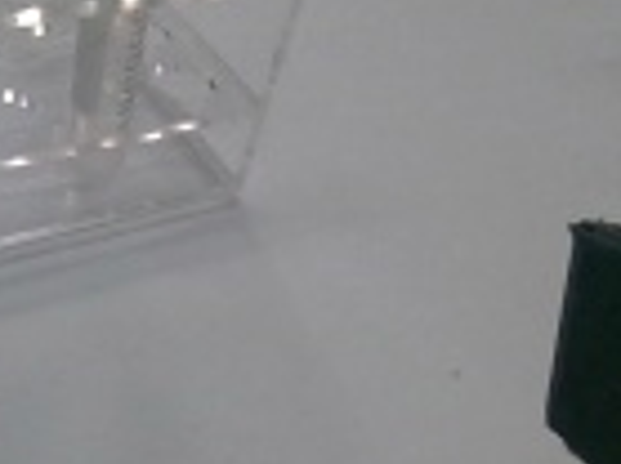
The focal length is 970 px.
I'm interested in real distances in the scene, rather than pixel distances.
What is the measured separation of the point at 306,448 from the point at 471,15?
0.221 metres

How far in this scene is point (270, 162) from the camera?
28.7 centimetres

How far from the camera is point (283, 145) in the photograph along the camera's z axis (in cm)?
29.6

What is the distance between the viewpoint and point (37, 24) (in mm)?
195

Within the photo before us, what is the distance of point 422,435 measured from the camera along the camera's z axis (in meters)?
0.228

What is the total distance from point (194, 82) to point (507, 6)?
20.1 centimetres

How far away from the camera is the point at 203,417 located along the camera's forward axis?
8.42 inches

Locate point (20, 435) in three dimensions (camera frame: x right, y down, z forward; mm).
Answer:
(-61, 43, 196)

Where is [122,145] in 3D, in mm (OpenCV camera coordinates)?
(-46, -21, 233)

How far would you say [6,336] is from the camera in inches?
8.41

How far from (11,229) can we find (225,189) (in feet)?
0.200

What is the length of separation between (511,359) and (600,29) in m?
0.192

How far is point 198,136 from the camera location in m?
0.245

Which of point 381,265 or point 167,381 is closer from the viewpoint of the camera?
point 167,381

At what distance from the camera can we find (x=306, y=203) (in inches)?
10.97

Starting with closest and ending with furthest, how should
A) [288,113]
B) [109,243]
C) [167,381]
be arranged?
[167,381]
[109,243]
[288,113]

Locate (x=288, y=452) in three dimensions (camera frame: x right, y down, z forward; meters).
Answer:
(-0.006, 0.048, 0.214)

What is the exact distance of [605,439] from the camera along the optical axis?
0.099 metres

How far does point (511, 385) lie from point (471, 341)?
0.015m

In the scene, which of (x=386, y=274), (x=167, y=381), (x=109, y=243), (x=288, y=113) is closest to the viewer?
(x=167, y=381)

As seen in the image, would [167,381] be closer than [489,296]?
Yes

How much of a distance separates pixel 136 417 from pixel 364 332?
0.215ft
